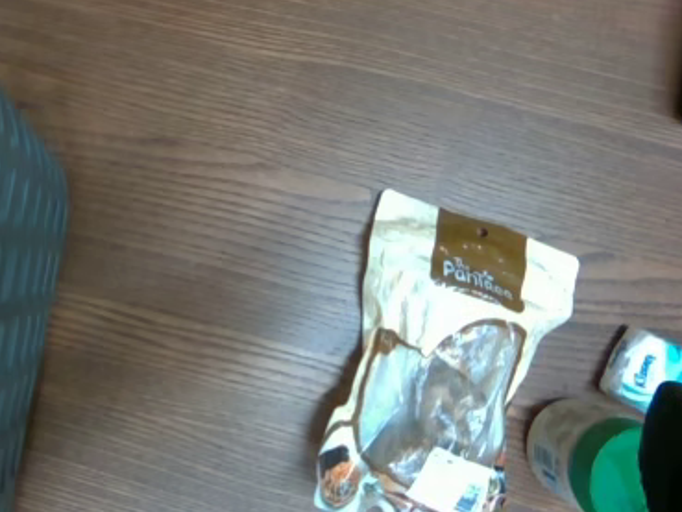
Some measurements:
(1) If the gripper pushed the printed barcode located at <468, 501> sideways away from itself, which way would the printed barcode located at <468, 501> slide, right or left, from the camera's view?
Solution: right
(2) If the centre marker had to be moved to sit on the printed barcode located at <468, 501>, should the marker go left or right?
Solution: right
